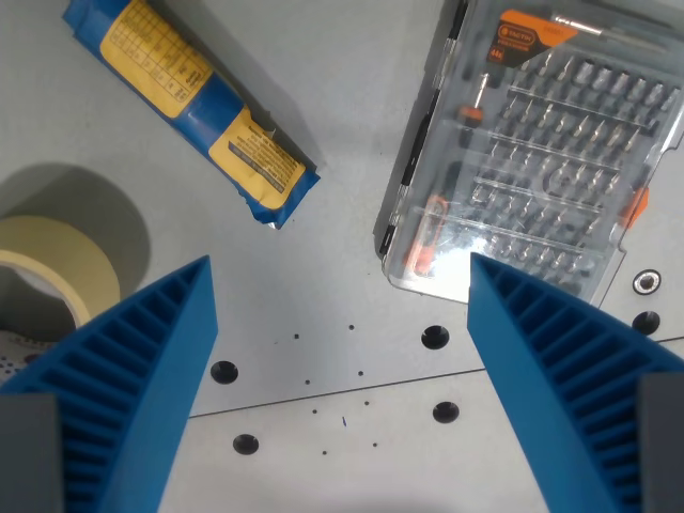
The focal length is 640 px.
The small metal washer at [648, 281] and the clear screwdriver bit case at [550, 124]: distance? 130 mm
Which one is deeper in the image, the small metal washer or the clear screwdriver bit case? The small metal washer
